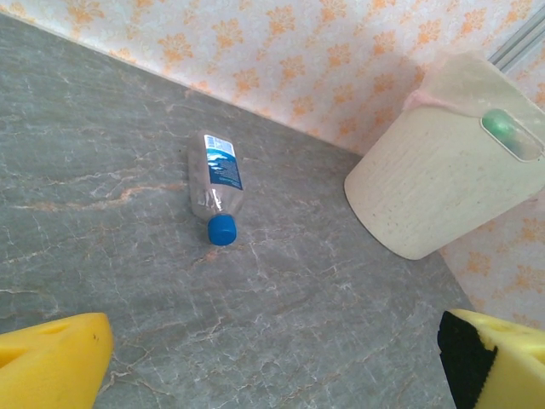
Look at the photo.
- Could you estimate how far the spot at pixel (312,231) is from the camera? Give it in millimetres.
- 508 millimeters.
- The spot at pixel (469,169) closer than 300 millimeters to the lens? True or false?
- False.
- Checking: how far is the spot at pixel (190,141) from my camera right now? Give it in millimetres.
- 454 millimeters.
